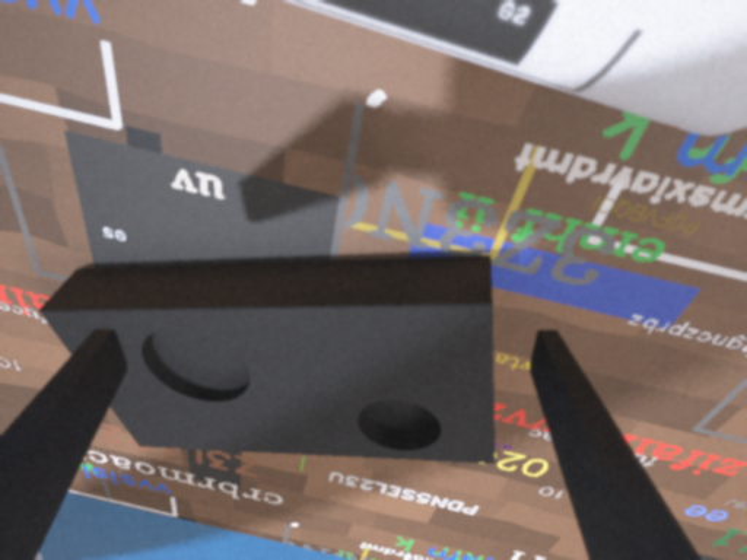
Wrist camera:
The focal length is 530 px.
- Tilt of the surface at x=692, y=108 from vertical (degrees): 43
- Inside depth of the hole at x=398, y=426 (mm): 9
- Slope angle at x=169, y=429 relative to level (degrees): 0
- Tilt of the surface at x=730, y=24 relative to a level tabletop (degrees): 19
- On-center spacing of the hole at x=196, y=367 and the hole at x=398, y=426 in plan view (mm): 70
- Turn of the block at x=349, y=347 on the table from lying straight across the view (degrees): 9
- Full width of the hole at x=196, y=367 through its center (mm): 36
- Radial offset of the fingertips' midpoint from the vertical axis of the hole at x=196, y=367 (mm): 66
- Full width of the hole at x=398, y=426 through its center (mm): 28
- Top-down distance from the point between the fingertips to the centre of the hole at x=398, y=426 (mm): 63
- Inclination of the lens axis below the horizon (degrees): 49
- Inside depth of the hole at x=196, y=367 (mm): 5
